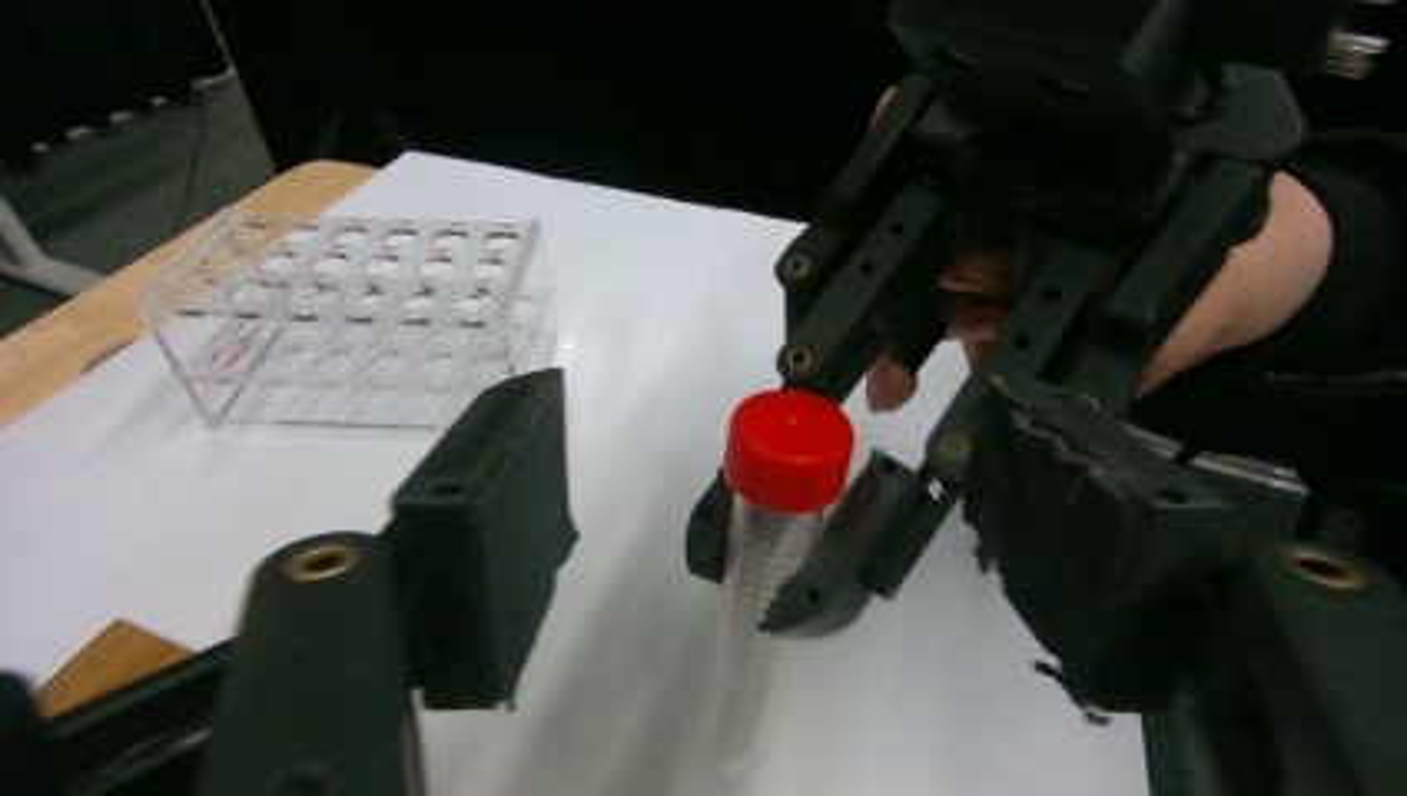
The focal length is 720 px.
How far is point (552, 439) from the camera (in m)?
0.097
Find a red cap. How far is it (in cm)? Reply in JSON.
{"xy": [788, 432], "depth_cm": 11.9}
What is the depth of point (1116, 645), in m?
0.070
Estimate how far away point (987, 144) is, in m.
0.147
